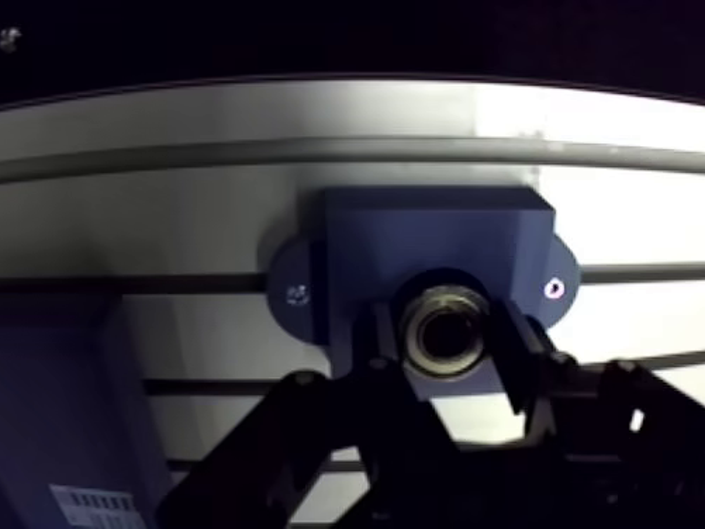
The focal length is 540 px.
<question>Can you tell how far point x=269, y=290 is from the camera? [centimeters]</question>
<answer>Approximately 19.1 cm.</answer>
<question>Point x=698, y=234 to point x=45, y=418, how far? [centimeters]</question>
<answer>Approximately 31.0 cm.</answer>
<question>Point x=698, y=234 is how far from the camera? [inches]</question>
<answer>Approximately 7.9 in.</answer>
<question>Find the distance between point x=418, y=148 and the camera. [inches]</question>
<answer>Approximately 7.3 in.</answer>
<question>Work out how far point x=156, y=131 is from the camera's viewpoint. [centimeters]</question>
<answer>Approximately 17.4 cm.</answer>
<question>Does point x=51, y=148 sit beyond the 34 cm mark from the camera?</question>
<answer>No.</answer>
